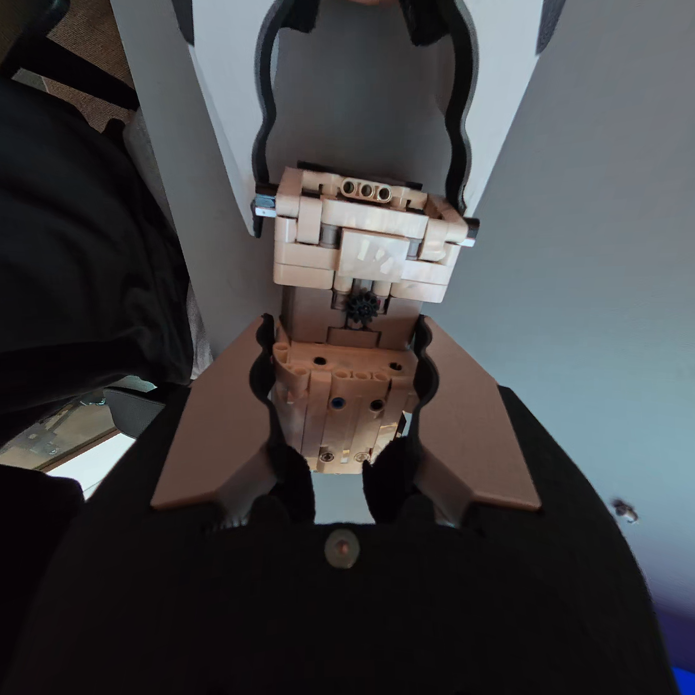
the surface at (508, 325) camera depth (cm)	17.4
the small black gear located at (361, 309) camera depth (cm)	11.6
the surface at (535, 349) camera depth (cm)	17.2
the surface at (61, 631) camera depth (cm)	4.4
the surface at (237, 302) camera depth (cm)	25.7
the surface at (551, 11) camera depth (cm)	8.4
